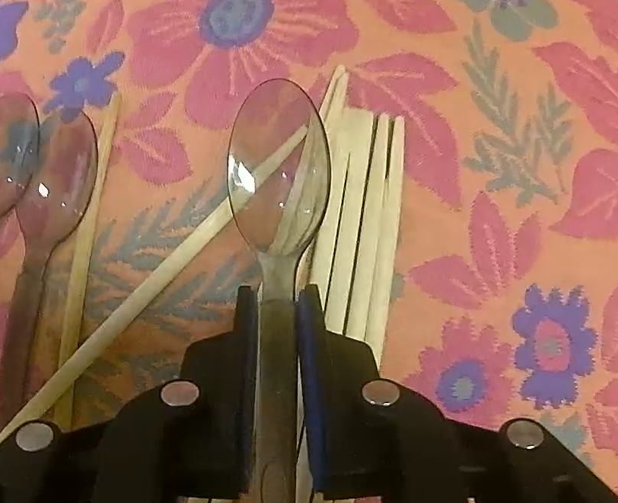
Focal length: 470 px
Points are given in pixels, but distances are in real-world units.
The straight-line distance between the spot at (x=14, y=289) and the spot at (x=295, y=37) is 6.0 in.
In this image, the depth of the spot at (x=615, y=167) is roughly 6.9 in.
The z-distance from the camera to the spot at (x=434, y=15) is 7.4 in.
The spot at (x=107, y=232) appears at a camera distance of 6.3 in.
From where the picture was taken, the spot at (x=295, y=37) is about 7.2 in away.
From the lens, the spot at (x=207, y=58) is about 7.0 in away.
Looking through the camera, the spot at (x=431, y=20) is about 7.4 in away.
